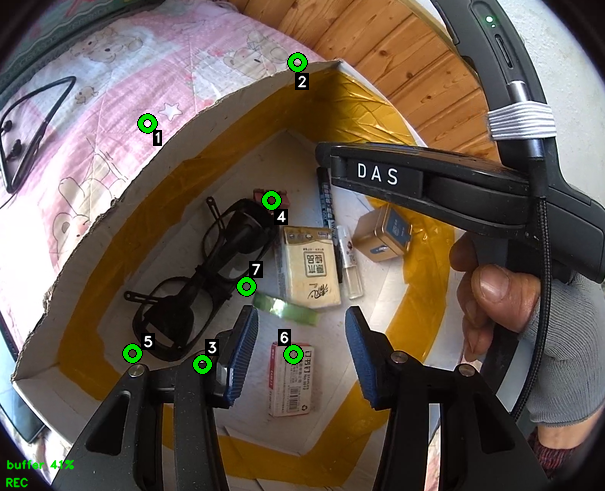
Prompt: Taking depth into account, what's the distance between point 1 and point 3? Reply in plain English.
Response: About 235 millimetres apart.

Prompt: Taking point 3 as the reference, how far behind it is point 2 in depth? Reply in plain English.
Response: Something like 246 millimetres.

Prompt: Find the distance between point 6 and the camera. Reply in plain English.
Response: About 187 millimetres.

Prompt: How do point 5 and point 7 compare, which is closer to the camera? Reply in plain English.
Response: Point 5, it seems.

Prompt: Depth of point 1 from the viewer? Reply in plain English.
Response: Somewhere near 180 millimetres.

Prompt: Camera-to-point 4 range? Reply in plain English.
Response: The camera is 223 millimetres from point 4.

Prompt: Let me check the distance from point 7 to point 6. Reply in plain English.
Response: Around 72 millimetres, point to point.

